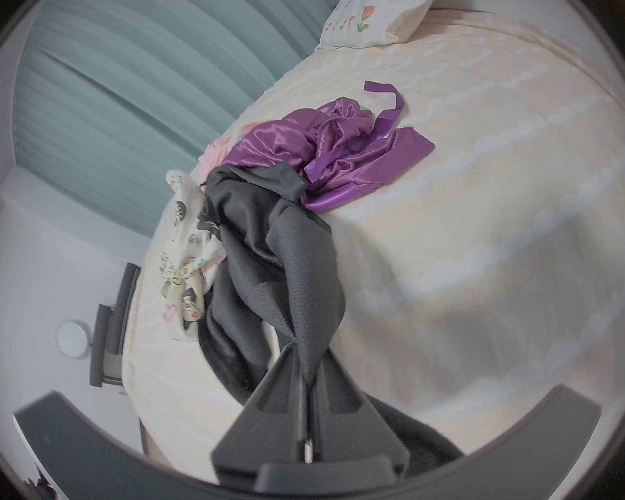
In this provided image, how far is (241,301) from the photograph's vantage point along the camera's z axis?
0.17m

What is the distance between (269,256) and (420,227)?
4.86 inches

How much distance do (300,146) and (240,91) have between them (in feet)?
4.32

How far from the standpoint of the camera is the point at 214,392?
177mm

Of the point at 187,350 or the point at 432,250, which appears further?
the point at 187,350

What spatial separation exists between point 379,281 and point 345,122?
0.492 feet

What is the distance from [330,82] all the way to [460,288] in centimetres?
44.6

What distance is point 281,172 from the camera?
16.3 centimetres

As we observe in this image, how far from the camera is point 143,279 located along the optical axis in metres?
0.86

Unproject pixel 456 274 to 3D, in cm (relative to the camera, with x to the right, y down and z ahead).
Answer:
(9.1, 1.6, 9.8)

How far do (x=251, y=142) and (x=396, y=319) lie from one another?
227 mm

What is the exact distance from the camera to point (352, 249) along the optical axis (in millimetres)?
149

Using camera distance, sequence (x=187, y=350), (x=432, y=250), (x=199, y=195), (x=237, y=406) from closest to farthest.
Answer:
(x=432, y=250)
(x=237, y=406)
(x=199, y=195)
(x=187, y=350)

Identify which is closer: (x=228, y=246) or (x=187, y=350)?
(x=228, y=246)

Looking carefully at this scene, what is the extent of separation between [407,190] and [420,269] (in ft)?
0.22

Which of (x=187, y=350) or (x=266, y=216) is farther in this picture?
(x=187, y=350)

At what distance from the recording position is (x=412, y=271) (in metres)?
0.12

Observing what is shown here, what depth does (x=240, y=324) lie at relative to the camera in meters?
0.16

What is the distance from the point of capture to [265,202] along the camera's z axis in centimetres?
16.9

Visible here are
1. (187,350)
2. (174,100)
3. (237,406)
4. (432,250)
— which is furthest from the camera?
(174,100)

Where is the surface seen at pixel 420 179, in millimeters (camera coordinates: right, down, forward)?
(90, -57, 133)

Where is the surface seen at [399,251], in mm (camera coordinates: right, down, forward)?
(63, 1, 126)

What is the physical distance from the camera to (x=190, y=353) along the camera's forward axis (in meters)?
0.24
